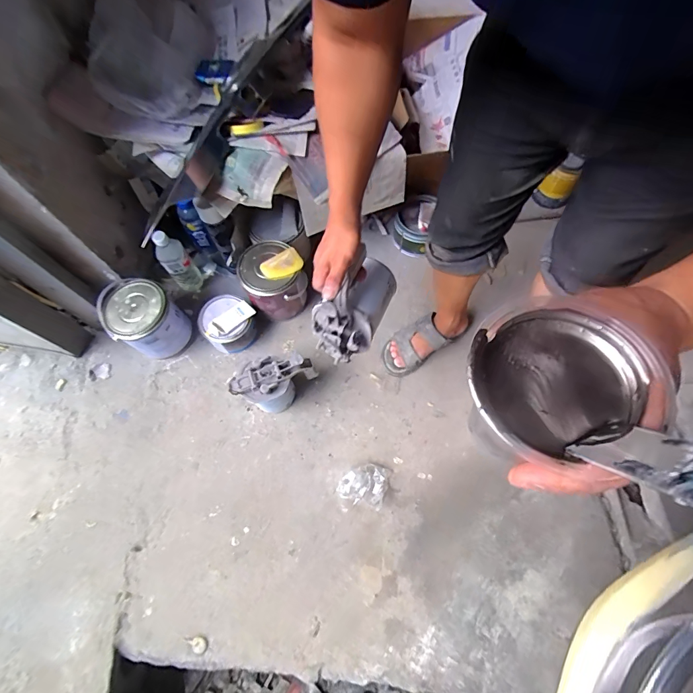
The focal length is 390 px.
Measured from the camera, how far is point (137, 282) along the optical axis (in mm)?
976

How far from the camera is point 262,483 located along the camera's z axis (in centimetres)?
92.9

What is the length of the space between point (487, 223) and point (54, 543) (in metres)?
1.141

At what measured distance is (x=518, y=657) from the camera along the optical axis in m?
0.792

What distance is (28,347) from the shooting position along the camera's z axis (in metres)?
1.126

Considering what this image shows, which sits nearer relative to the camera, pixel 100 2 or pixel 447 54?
pixel 100 2

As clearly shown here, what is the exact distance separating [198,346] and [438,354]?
2.178ft

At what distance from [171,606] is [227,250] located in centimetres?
85.7

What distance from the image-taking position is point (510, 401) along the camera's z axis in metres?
0.192

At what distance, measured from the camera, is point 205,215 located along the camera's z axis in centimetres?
92.8

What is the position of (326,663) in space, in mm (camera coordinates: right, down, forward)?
(-40, 655, 801)

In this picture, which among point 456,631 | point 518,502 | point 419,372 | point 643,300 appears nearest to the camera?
point 643,300

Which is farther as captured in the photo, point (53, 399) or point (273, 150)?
point (53, 399)

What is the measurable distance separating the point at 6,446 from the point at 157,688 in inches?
28.47

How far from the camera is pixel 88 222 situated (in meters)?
0.898

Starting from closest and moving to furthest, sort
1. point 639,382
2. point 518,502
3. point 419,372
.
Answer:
point 639,382, point 518,502, point 419,372

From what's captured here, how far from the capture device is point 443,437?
965 mm

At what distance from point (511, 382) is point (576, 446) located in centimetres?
4.0

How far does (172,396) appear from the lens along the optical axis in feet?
3.355

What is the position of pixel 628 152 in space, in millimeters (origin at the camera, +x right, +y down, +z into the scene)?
(354, -243, 486)

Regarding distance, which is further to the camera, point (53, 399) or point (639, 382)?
point (53, 399)

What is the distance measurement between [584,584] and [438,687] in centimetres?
37.6

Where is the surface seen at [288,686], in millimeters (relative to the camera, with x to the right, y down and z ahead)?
(-138, 813, 928)
